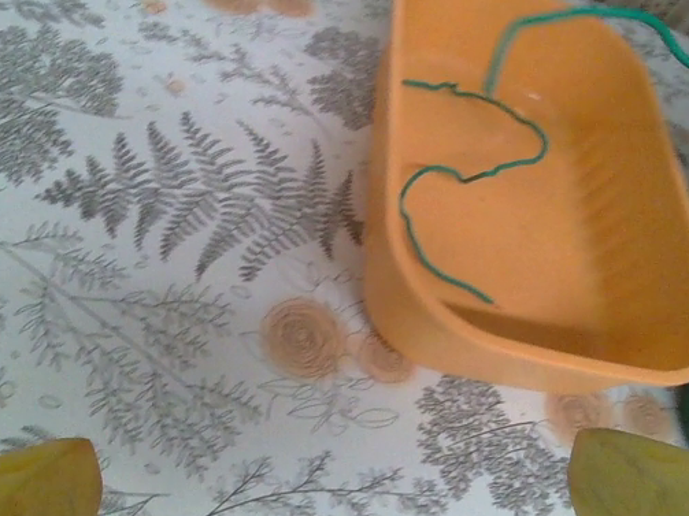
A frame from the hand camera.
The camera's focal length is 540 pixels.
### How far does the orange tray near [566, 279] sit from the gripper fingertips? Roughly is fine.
25 centimetres

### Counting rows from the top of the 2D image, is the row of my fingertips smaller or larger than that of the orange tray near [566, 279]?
larger

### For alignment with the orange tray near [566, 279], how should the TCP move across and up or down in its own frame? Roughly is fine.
right by 14 centimetres; down by 7 centimetres

